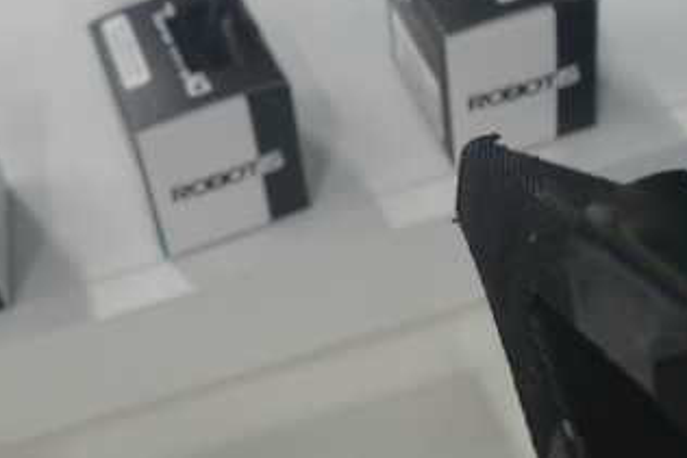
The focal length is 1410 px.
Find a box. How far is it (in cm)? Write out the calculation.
Location: (198, 85)
Endpoints: (131, 137), (288, 85)
Size in the image = sqrt((288 - 131)^2 + (137 - 85)^2) = 165 px
True size: about 4.7 cm
Depth = focal length * true size / size in the image = 1410 * 4.7 / 165 = 40.2 cm
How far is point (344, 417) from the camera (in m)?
0.47
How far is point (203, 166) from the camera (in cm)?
41.5
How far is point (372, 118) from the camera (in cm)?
46.4
